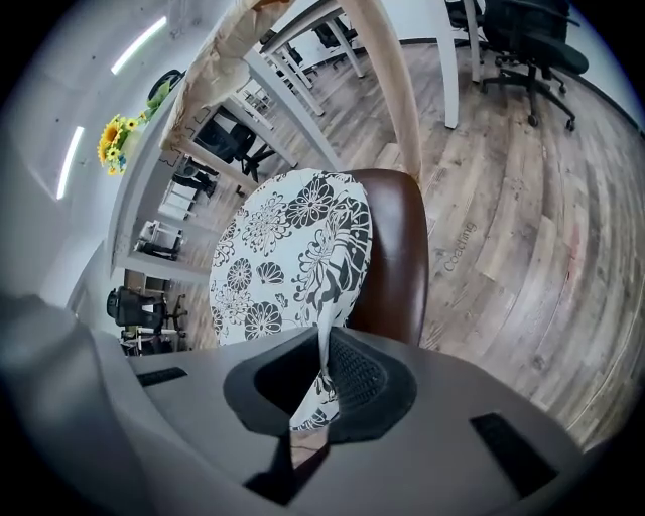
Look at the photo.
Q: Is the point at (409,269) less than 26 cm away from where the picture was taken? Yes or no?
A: Yes.
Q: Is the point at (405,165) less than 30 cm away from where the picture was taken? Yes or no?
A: Yes.
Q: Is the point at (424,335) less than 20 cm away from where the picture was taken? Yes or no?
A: No.
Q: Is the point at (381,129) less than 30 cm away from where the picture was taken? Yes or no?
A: No.
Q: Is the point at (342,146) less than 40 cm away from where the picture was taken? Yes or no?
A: No.
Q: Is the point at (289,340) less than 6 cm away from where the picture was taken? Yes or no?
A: No.
